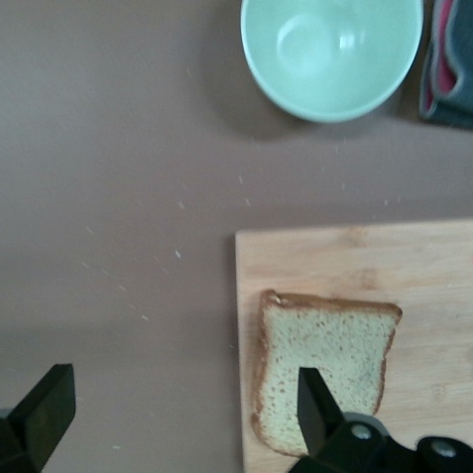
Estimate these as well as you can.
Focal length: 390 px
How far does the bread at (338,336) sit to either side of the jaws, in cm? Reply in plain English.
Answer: Lining my fingers up with the bread at (338,336) takes a sideways move of 11.3 centimeters right.
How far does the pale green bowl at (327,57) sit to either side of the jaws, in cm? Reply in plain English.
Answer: Lining my fingers up with the pale green bowl at (327,57) takes a sideways move of 9.8 centimeters right.
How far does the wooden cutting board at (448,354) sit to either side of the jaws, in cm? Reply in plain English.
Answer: Lining my fingers up with the wooden cutting board at (448,354) takes a sideways move of 22.1 centimeters right.
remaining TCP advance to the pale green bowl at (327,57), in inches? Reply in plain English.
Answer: Moving straight along its axis, the tool tip reaches the level of the pale green bowl at (327,57) after 5.7 inches.
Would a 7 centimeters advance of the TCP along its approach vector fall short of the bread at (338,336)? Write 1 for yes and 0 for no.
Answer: 1
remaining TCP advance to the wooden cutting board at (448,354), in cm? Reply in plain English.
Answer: The approach-axis offset between the TCP and the wooden cutting board at (448,354) is 16.7 centimeters.
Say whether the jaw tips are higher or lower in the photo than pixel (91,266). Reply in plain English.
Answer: The jaw tips are lower in the photo.
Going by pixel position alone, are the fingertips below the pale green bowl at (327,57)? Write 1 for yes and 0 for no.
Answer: 1.
